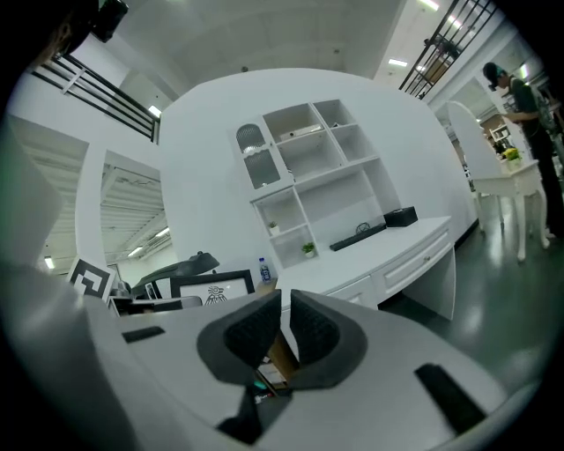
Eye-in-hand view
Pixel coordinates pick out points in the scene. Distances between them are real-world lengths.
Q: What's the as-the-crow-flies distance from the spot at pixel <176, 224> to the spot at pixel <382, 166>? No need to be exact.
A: About 204cm.
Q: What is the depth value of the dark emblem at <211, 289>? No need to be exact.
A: About 20cm.
